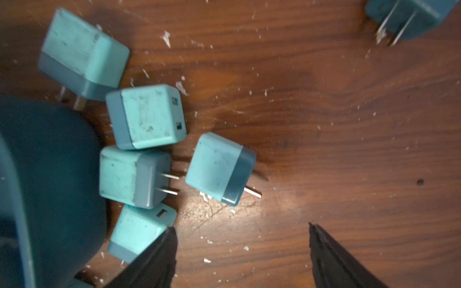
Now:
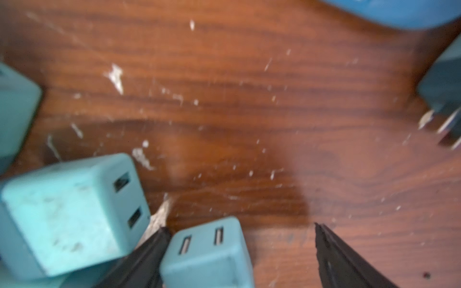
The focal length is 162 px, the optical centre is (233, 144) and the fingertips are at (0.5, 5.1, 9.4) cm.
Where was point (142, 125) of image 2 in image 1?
[181, 66]
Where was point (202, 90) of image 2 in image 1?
[214, 38]
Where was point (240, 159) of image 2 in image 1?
[242, 83]
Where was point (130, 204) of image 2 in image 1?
[177, 117]
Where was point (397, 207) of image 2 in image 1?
[373, 113]
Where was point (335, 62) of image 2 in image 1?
[300, 5]
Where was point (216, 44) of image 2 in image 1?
[221, 8]
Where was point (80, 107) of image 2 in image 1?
[148, 59]
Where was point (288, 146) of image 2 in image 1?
[274, 69]
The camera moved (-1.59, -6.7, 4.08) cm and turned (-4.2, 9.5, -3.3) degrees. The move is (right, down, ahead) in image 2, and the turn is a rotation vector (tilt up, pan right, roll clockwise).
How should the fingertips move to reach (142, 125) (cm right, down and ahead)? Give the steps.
In image 1: (181, 66)
Lens distortion: small, but non-square pixels can throw off triangulation
Depth ≈ 8.6 cm
Right of the camera = (x − centre x) × depth ÷ focal length = (142 − 233) × 8.6 ÷ 162 = -4.8 cm
Down from the camera = (y − centre y) × depth ÷ focal length = (125 − 144) × 8.6 ÷ 162 = -1.0 cm
Offset = (right, down, depth) − fingertips = (-4.8, -1.0, 8.6) − (0.5, 5.1, 9.4) = (-5.3, -6.1, -0.8) cm
Would the fingertips close on that exact spot? no
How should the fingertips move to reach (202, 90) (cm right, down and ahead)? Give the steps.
In image 1: (214, 38)
Lens distortion: small, but non-square pixels can throw off triangulation
Depth ≈ 8.2 cm
Right of the camera = (x − centre x) × depth ÷ focal length = (202 − 233) × 8.2 ÷ 162 = -1.6 cm
Down from the camera = (y − centre y) × depth ÷ focal length = (90 − 144) × 8.2 ÷ 162 = -2.7 cm
Offset = (right, down, depth) − fingertips = (-1.6, -2.7, 8.2) − (0.5, 5.1, 9.4) = (-2.1, -7.8, -1.2) cm
Would the fingertips close on that exact spot? no
